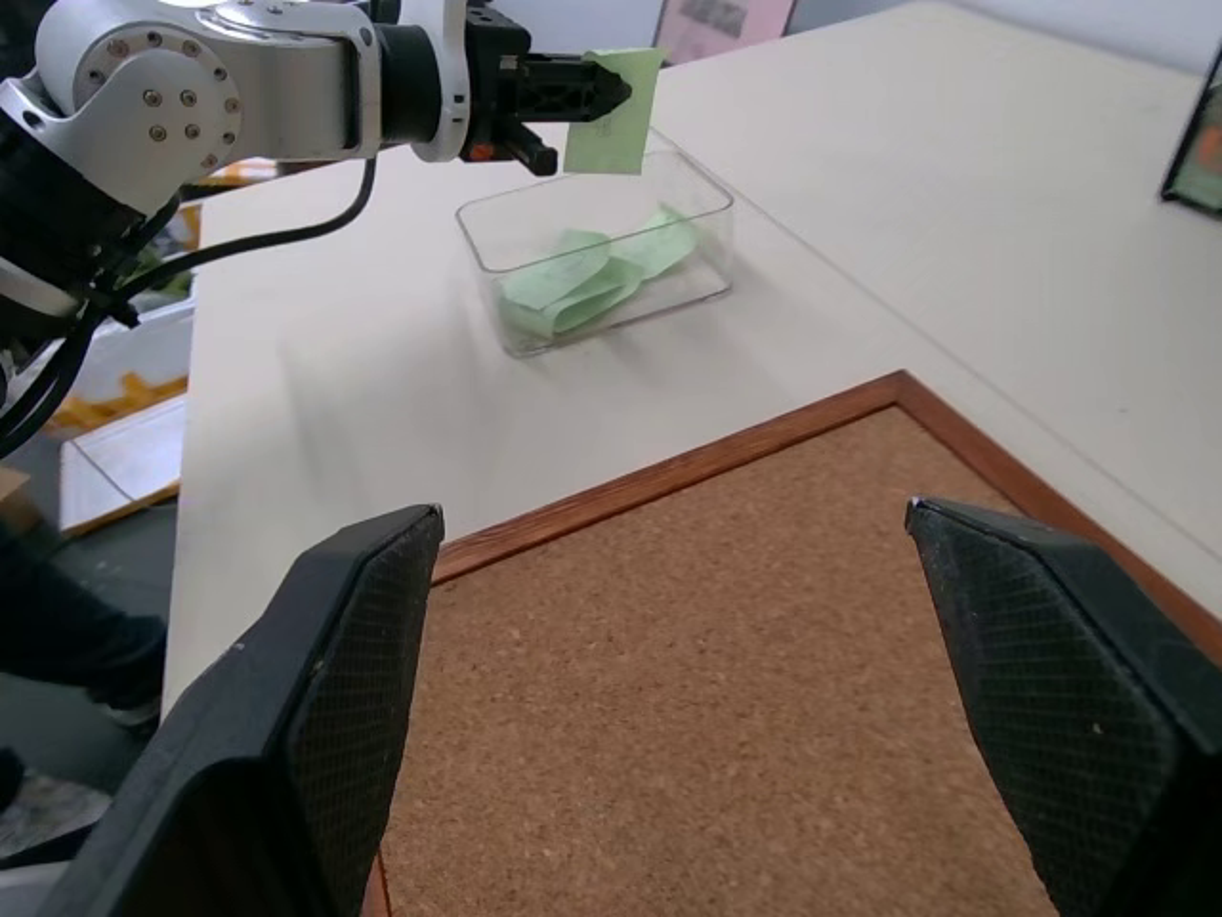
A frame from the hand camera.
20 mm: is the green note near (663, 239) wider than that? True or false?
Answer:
true
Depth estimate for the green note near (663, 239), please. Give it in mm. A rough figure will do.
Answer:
419
